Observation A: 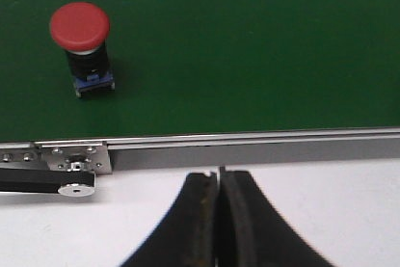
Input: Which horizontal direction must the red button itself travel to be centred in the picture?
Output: Right
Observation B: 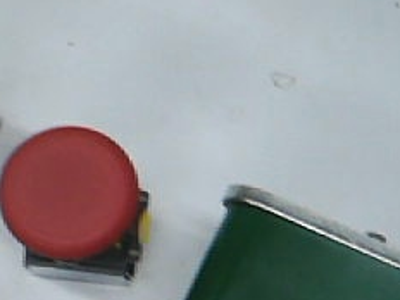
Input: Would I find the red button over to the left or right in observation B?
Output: Left
